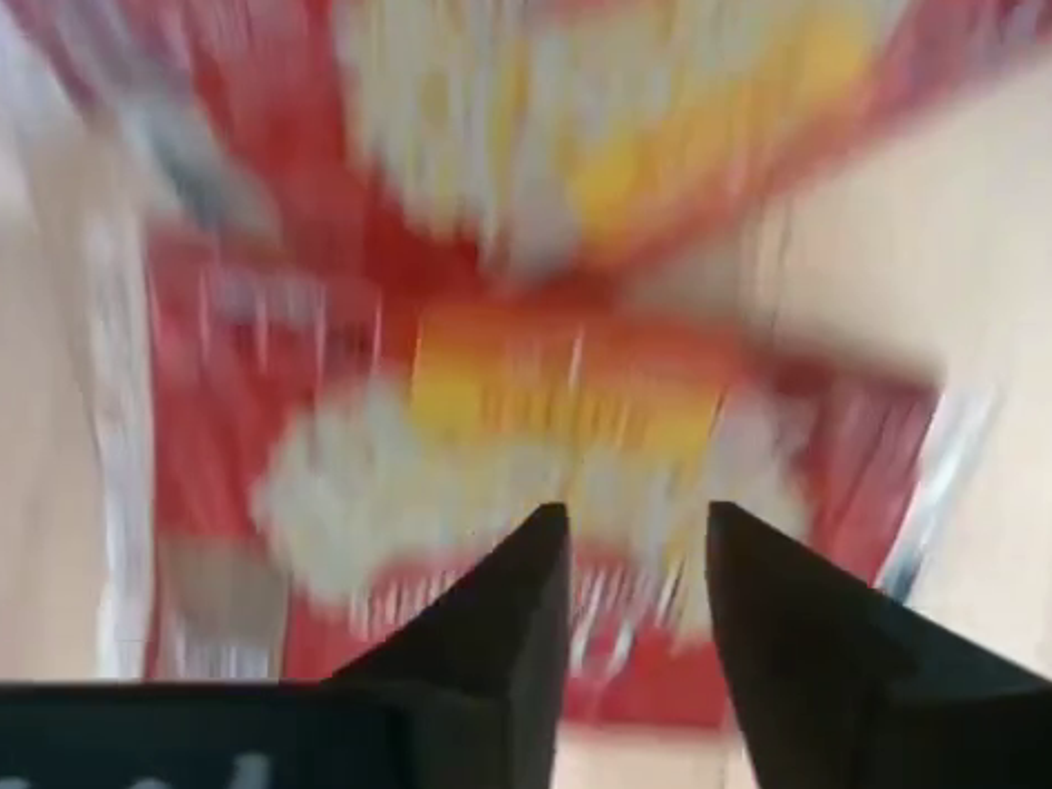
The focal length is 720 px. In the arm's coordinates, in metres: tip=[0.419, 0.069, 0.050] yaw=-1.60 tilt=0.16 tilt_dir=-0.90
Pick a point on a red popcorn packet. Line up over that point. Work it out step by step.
Red popcorn packet: at (375, 420)
Where the gripper would land: (606, 445)
Gap right in the picture ≈ -0.045 m
Gap up in the picture ≈ 0.007 m
Picture right, in the arm's axes = (cos(yaw), sin(yaw)) = (cos(-1.60), sin(-1.60)) = (-0.029, -1.000)
Picture up, in the arm's axes = (-sin(yaw), cos(yaw)) = (1.000, -0.029)
Move = gap right × picture right + gap up × picture up = -0.045 × (-0.029, -1.000) + 0.007 × (1.000, -0.029) = (0.008, 0.045) m
New position = tip + move = (0.419, 0.069) + (0.008, 0.045) = (0.427, 0.114) m
Length of the move = √(0.008² + 0.045²) = 0.046 m
Lined up before moving (within 0.02 m)? 0.046 ≥ 0.02, so no
